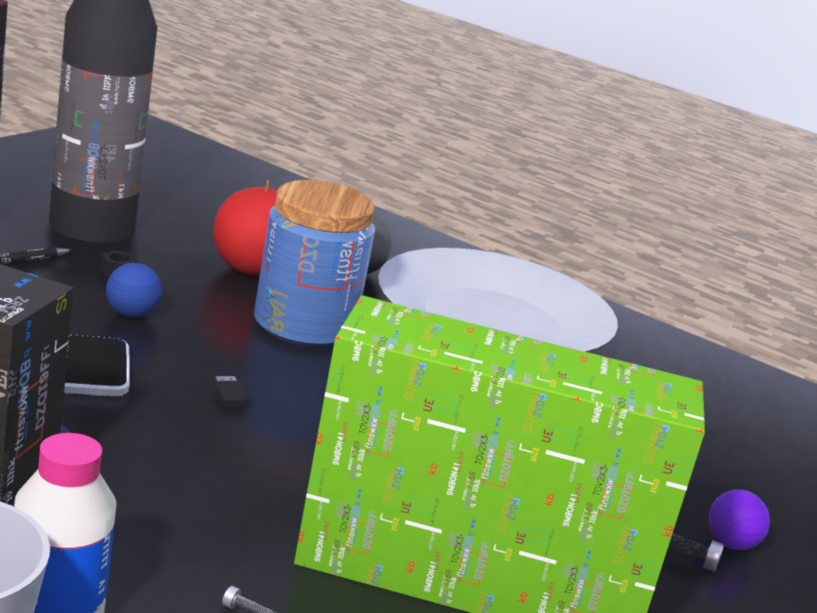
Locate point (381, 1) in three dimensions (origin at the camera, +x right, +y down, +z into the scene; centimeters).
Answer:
(-11.6, -132.5, 571.0)

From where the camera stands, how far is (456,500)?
0.739m

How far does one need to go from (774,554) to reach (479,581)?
24.5cm

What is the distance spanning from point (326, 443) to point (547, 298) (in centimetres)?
49.8

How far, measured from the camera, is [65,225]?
114.5 cm

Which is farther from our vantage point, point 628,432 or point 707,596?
point 707,596

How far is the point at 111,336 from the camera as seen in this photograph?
99.4 centimetres

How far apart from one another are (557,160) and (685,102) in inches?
48.94

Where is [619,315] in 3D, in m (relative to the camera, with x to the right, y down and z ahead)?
(0.196, 0.008, 1.221)

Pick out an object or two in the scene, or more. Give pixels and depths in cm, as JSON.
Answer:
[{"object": "ball", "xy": [134, 289], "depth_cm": 100.4}, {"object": "plate", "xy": [499, 295], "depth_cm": 119.9}]

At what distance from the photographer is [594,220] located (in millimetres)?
3551

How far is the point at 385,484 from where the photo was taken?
0.744m

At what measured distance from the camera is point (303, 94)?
413.3 centimetres

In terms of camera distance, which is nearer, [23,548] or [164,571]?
[23,548]

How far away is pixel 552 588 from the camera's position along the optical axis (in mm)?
749

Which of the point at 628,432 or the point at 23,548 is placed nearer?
the point at 23,548

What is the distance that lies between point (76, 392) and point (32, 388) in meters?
0.162

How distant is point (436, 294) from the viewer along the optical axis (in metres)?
1.175
